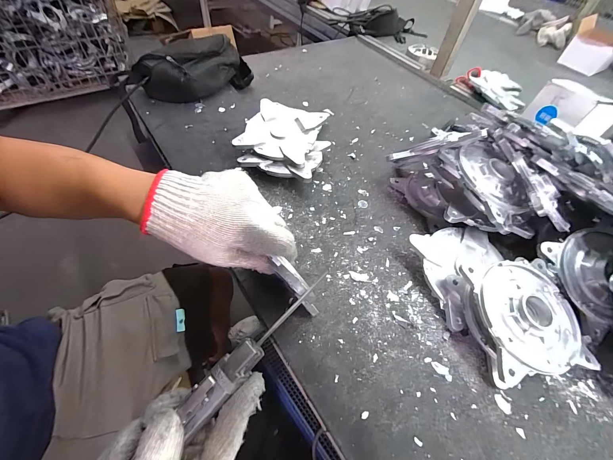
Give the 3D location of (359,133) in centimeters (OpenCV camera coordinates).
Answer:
(12.2, -22.2, 63.5)

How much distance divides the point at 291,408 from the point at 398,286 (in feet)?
1.957

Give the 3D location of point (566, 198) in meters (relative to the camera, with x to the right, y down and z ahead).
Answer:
(0.509, -0.061, 0.540)

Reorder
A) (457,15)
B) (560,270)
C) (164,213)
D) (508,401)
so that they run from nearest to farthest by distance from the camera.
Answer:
(164,213), (508,401), (560,270), (457,15)

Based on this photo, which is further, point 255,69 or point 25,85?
point 25,85

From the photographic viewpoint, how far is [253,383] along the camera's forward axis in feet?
0.774

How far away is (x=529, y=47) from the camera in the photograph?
1.067 metres

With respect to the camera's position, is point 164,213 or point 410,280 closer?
point 164,213

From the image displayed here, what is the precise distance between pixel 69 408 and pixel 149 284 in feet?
0.715

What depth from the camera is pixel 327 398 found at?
0.321 metres

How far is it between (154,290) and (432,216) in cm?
53.4

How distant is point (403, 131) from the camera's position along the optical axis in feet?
2.152

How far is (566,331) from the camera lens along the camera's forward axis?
0.352 metres

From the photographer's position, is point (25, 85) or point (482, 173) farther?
point (25, 85)

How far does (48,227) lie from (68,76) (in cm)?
96.5

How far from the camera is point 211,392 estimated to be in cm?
22.4

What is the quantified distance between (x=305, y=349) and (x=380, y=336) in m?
0.102

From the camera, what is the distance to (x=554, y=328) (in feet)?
1.139

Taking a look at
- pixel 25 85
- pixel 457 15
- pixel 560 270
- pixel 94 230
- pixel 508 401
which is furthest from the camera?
pixel 25 85

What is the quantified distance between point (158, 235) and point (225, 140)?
1.236ft

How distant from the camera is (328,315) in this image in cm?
38.0

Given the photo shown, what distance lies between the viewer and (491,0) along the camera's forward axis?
120.7 cm

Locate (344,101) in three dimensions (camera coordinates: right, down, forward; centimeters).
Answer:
(9.8, -33.1, 70.9)
